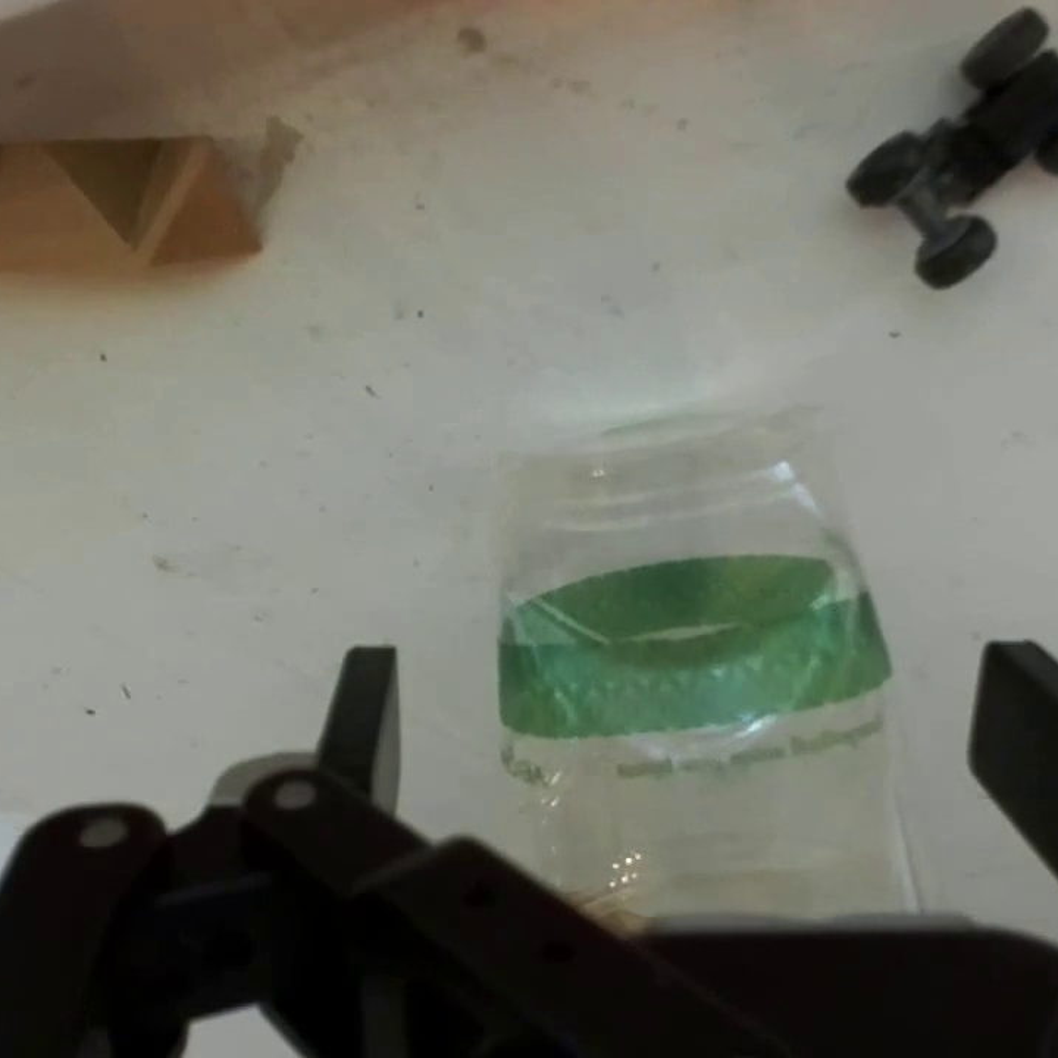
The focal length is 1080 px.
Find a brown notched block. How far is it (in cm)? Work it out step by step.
Location: (68, 203)
Opposite edges: (53, 141), (57, 270)
Span in the image = √((57 - 53)² + (270 - 141)²) = 129 px
Real span ≈ 2.1 cm
Depth = focal length · real span / span in the image = 1080 · 2.1 / 129 = 17.6 cm
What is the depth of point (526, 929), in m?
0.09
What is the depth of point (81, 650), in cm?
24.0
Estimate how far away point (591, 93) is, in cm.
18.8
